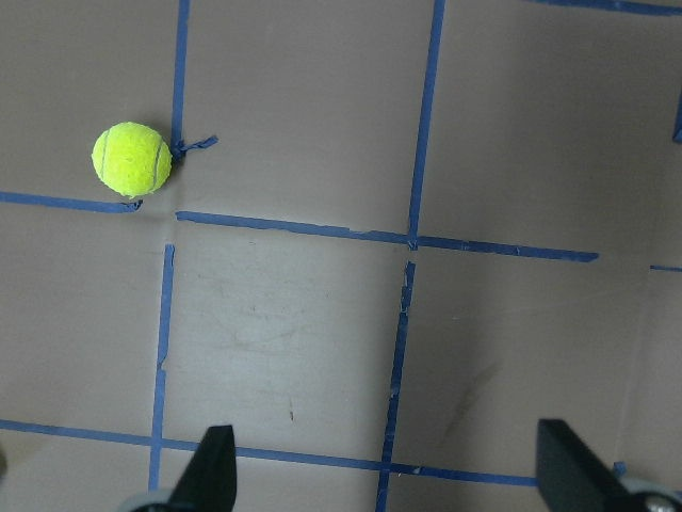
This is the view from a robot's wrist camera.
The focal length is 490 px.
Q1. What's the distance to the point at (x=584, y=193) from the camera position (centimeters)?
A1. Estimated at 48.1 centimeters.

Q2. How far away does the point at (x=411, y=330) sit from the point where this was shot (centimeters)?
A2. The camera is 49.9 centimeters from the point at (x=411, y=330).

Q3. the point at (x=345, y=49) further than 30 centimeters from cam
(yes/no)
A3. Yes.

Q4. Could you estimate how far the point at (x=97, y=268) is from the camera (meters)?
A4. I'd estimate 0.497 meters.

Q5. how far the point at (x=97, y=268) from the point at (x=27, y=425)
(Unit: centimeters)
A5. Best guess: 18.8 centimeters.

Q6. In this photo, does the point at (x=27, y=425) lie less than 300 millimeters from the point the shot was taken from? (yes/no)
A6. No.

